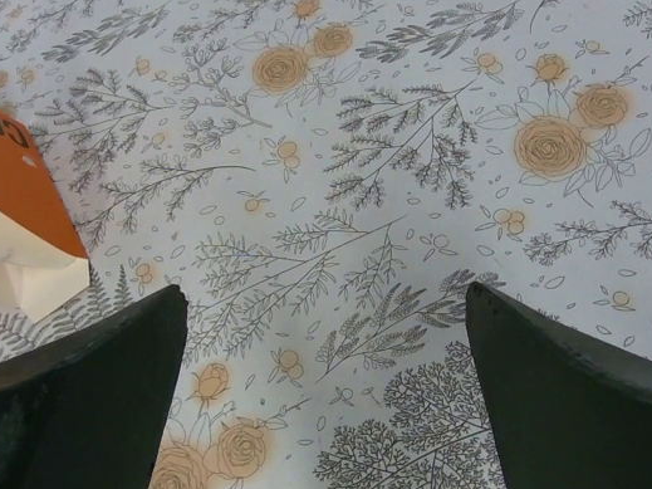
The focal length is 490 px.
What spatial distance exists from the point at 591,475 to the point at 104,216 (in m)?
0.314

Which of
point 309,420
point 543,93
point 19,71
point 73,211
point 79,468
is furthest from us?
point 19,71

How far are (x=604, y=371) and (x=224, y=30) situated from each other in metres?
0.352

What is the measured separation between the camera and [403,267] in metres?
0.276

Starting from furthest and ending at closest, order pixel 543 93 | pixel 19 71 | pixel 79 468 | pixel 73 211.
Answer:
pixel 19 71 > pixel 73 211 > pixel 543 93 > pixel 79 468

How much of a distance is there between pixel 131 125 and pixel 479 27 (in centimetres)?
24.8

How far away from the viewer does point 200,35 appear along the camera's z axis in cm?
36.3

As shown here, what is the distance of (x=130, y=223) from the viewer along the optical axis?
1.045ft

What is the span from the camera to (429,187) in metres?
0.289

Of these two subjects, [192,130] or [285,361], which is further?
[192,130]

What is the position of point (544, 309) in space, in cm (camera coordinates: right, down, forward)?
(11.4, 3.4, 25.5)

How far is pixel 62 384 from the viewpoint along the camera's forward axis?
82 millimetres

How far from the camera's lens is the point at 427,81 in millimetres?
313

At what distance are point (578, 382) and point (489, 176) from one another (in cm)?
21.7

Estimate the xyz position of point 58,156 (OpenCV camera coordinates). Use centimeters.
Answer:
(-19.1, -6.3, 34.9)

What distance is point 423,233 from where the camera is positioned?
0.280 metres

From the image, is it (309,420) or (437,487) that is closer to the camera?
(437,487)

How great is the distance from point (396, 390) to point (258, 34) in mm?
262

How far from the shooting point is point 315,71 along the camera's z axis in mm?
332

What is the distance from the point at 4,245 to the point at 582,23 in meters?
0.373

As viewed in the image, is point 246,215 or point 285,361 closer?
point 285,361

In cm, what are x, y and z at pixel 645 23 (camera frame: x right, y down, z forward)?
(19.8, -13.7, 29.9)

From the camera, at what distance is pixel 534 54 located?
0.306 meters
